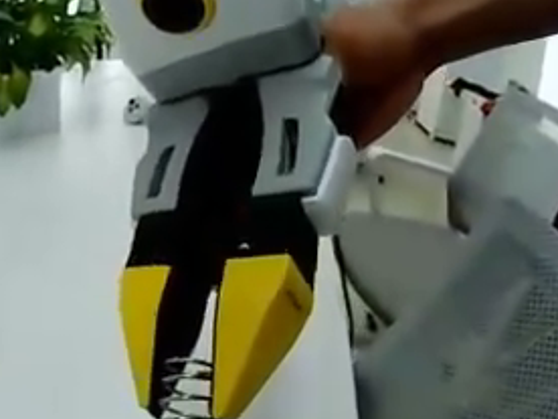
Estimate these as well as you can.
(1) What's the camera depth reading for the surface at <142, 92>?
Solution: 111.2 centimeters
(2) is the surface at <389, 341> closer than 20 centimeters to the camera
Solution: No
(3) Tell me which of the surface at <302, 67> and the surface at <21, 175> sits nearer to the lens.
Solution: The surface at <302, 67>
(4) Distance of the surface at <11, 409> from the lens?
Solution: 21.0 centimeters
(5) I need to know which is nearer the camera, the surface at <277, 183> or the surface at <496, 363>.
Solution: The surface at <277, 183>
